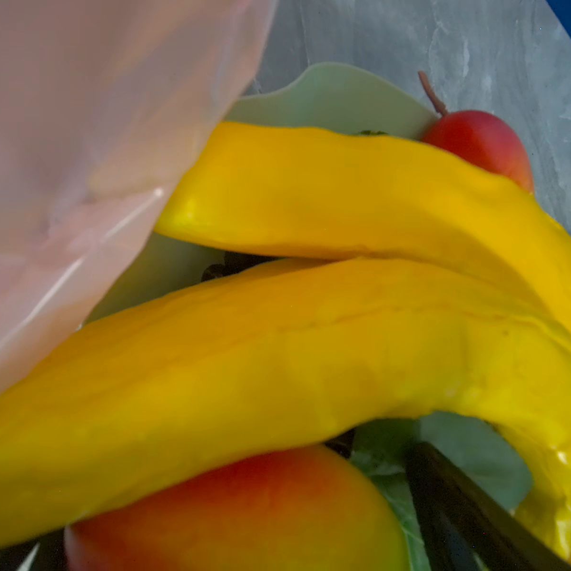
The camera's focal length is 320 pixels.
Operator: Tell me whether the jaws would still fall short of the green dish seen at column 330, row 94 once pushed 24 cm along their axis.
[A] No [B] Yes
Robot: A
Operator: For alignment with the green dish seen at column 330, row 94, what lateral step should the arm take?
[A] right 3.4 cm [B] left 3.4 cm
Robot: A
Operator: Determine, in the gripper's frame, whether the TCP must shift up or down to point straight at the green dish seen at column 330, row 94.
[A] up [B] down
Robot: A
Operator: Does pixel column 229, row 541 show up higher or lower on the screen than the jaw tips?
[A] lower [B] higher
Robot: A
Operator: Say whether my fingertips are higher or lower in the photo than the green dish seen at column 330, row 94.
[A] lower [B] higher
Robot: A
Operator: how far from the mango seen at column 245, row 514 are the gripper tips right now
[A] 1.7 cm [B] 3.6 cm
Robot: B
